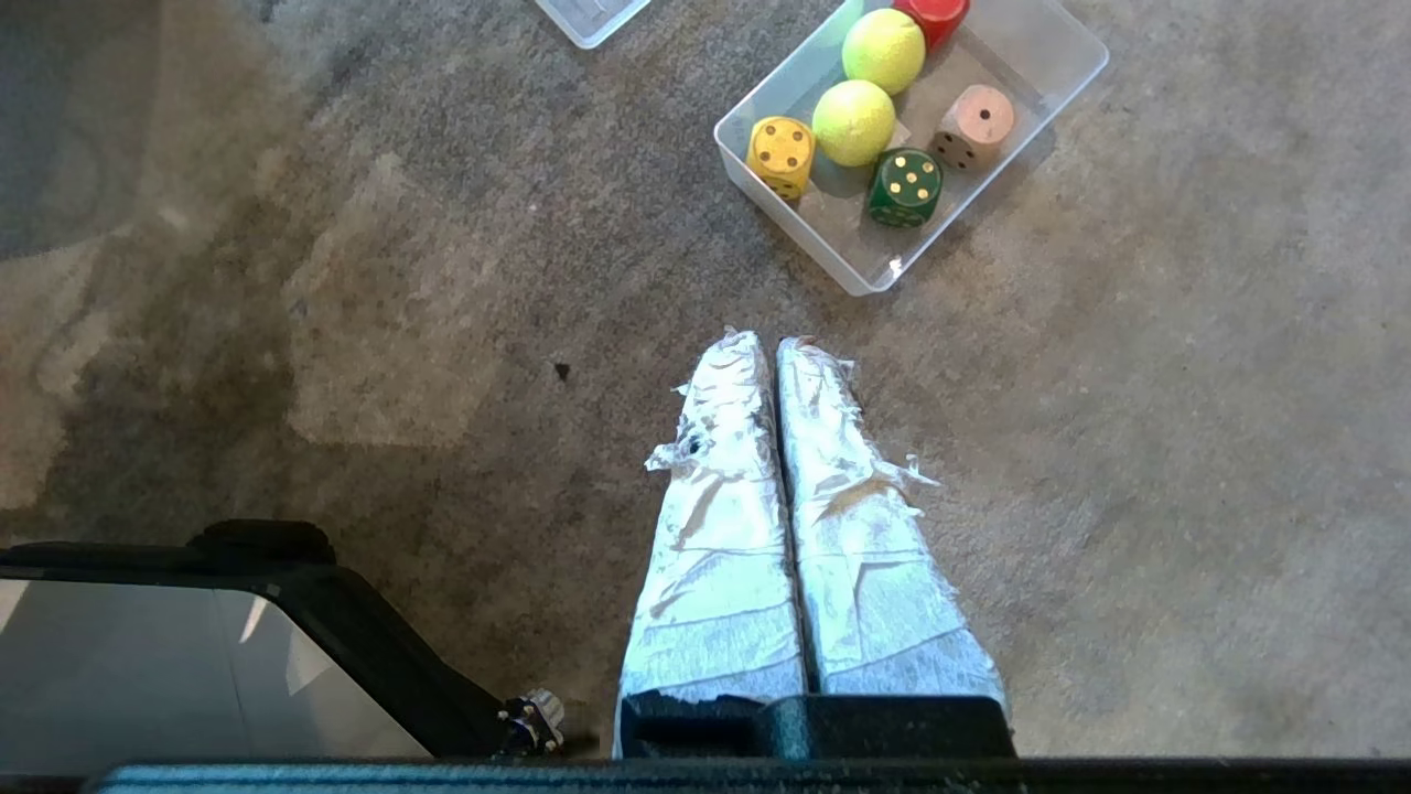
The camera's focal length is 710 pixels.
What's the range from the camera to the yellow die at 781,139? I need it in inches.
About 21.9 inches.
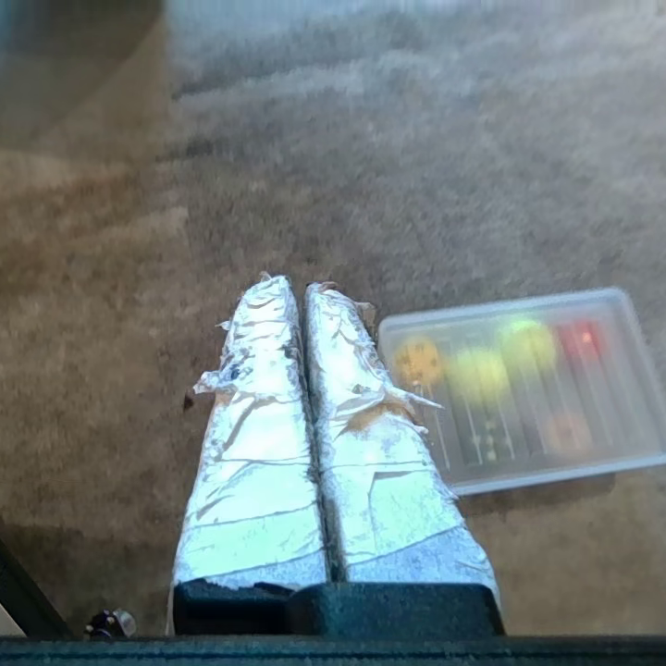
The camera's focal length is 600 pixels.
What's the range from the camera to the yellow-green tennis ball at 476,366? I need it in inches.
About 24.6 inches.
